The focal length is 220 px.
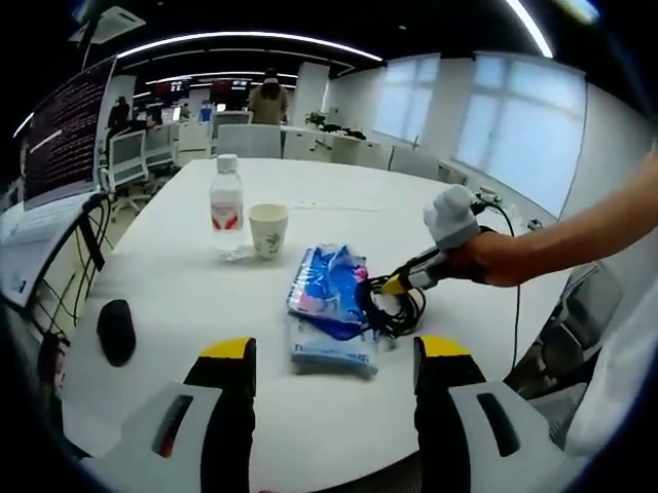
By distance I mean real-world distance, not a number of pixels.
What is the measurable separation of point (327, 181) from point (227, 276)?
611 millimetres

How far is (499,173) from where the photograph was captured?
74.45 inches

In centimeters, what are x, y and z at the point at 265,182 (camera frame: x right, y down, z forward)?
(-24.4, -21.7, 70.7)

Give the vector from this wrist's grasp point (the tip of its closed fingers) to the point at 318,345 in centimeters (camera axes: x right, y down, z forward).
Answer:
(-1.8, 6.7, 11.0)

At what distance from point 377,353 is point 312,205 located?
44.1 centimetres

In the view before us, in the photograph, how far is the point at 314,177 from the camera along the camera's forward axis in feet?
2.769

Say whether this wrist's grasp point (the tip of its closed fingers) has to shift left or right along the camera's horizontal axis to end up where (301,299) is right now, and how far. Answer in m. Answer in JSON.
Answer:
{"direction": "left", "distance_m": 0.043}

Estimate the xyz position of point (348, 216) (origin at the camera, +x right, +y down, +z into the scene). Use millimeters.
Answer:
(32, -77, 582)

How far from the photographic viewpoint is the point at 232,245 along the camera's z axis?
332 mm

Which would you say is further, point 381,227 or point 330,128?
point 330,128

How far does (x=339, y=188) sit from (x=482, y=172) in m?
2.307

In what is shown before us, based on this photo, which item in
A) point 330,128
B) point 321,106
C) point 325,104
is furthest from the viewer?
point 325,104

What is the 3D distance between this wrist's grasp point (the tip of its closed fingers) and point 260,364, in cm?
14.8

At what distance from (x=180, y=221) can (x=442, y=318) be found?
1.900ft

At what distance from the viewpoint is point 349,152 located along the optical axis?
3.337 meters

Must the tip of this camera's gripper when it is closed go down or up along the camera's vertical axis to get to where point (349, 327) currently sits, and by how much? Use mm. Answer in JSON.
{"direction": "down", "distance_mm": 55}

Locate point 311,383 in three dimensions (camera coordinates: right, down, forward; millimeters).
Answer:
(-28, 154, 204)

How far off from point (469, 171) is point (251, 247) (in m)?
2.804

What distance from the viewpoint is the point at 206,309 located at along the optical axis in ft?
0.824

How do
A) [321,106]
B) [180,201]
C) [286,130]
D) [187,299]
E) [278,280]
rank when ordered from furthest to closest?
[321,106], [286,130], [180,201], [278,280], [187,299]

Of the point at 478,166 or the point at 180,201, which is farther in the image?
the point at 478,166

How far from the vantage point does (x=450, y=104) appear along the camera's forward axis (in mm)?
2315

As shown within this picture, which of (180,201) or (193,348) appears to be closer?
(193,348)

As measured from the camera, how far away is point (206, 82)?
3.890 metres

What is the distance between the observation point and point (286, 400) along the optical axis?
181 mm

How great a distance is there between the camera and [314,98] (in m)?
5.027

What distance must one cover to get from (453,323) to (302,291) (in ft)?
0.849
